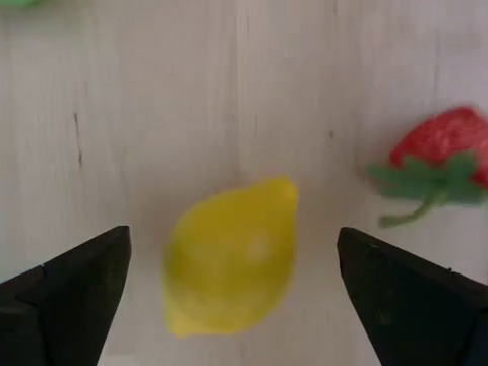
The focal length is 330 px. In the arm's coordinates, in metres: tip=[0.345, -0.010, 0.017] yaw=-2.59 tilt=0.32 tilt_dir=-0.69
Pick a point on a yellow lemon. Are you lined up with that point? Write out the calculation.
Yellow lemon: pixel (231, 253)
Spot straight below the gripper: (235, 243)
Error right in the picture ≈ -0.001 m
Error up in the picture ≈ 0.000 m
Picture right, in the arm's axes = (cos(yaw), sin(yaw)) = (cos(-2.59), sin(-2.59)) = (-0.852, -0.524)
Picture up, in the arm's axes = (-sin(yaw), cos(yaw)) = (0.524, -0.852)
Move = error right × picture right + error up × picture up = -0.001 × (-0.852, -0.524) + 0.000 × (0.524, -0.852) = (0.001, 0.001) m
Target = tip + move = (0.345, -0.010) + (0.001, 0.001) = (0.346, -0.009) m
Length of the move = √(0.001² + 0.001²) = 0.001 m
Lined up (within 0.02 m)? 0.001 < 0.02, so yes
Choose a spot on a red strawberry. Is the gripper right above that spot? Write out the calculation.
Red strawberry: pixel (446, 162)
Spot straight below the gripper: (235, 243)
Error right in the picture ≈ 0.064 m
Error up in the picture ≈ 0.026 m
Picture right, in the arm's axes = (cos(yaw), sin(yaw)) = (cos(-2.59), sin(-2.59)) = (-0.852, -0.524)
Picture up, in the arm's axes = (-sin(yaw), cos(yaw)) = (0.524, -0.852)
Move = error right × picture right + error up × picture up = 0.064 × (-0.852, -0.524) + 0.026 × (0.524, -0.852) = (-0.041, -0.056) m
Target = tip + move = (0.345, -0.010) + (-0.041, -0.056) = (0.304, -0.066) m
Length of the move = √((-0.041)² + (-0.056)²) = 0.069 m
Lined up (within 0.02 m)? 0.069 ≥ 0.02, so no
